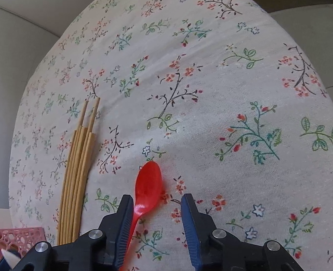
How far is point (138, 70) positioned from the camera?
0.192 meters

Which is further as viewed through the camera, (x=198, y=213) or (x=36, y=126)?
(x=36, y=126)

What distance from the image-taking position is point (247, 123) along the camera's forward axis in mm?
121

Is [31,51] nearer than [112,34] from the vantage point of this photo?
No

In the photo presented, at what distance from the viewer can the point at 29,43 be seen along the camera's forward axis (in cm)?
57.0

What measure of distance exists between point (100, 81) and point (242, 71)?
173 mm

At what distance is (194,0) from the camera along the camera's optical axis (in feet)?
0.574

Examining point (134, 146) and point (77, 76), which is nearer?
point (134, 146)

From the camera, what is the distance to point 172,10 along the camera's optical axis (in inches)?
7.42

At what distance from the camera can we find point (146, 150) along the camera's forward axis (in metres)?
0.158

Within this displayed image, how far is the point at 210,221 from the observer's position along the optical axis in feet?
0.241

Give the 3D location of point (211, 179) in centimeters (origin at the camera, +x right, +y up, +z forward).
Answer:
(3.2, -3.1, 12.6)

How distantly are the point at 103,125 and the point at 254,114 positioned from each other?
0.159m

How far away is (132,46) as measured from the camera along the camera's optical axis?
0.208 m

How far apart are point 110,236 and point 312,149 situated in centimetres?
12.9

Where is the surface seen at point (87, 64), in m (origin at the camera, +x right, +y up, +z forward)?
(-0.120, 0.113, 0.252)

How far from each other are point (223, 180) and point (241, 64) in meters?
0.094
